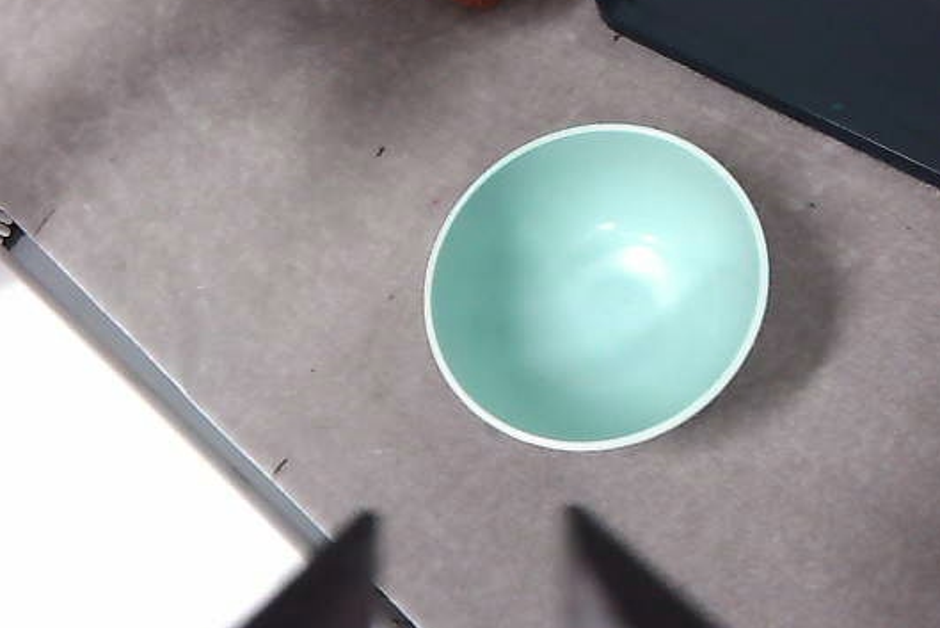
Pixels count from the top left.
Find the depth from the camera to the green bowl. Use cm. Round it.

34

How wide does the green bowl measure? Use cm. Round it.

12

